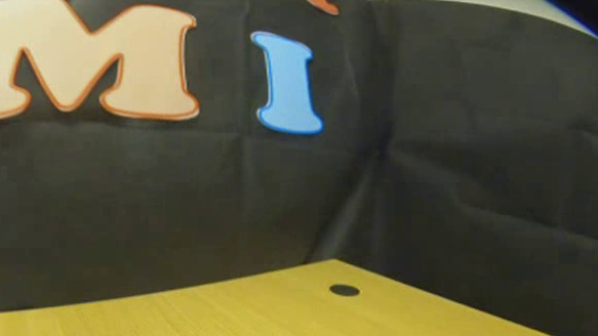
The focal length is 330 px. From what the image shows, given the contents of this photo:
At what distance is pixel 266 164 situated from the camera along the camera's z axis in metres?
0.598

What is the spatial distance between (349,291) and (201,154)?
0.398m

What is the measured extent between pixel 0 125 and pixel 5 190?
0.334 feet

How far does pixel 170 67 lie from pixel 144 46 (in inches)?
2.24

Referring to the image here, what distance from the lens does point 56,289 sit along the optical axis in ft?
1.174

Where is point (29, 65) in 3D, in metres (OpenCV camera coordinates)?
(-0.326, -0.186, 0.307)

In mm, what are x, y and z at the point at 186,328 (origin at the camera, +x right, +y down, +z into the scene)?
(-149, 248, 378)

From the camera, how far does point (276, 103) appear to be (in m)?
0.576

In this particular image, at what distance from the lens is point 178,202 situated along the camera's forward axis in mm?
491

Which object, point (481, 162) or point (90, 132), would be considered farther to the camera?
point (481, 162)

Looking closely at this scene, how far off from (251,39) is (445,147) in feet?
1.612

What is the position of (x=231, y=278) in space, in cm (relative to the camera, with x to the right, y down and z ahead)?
(-12.6, 23.7, 58.0)

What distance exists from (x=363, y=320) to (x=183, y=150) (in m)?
0.422

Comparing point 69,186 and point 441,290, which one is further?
point 441,290

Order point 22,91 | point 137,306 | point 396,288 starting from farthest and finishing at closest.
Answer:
point 396,288, point 137,306, point 22,91

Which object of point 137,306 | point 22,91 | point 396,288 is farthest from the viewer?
point 396,288

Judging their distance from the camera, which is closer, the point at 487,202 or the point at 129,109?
the point at 129,109

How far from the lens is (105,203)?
41.7 cm

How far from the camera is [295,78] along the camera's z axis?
61.0cm

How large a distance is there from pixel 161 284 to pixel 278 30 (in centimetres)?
57.0

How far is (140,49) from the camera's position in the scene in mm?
424

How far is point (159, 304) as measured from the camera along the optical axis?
1.444ft

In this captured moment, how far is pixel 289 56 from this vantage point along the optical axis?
596mm
